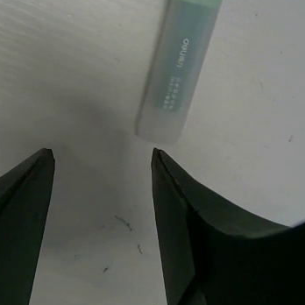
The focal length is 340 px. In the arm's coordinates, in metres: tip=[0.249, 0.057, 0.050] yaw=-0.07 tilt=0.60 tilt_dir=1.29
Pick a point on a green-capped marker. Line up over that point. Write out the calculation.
Green-capped marker: at (191, 26)
Going straight down, the gripper lands at: (95, 128)
Offset right in the image ≈ 0.045 m
Offset up in the image ≈ 0.054 m
Image right, in the arm's axes = (cos(yaw), sin(yaw)) = (cos(-0.07), sin(-0.07)) = (0.998, -0.070)
Image up, in the arm's axes = (-sin(yaw), cos(yaw)) = (0.070, 0.998)
Move = offset right × image right + offset up × image up = 0.045 × (0.998, -0.070) + 0.054 × (0.070, 0.998) = (0.049, 0.051) m
Target = tip + move = (0.249, 0.057) + (0.049, 0.051) = (0.298, 0.108) m
Length of the move = √(0.049² + 0.051²) = 0.071 m
Lined up already (within 0.02 m)? 0.071 ≥ 0.02, so no
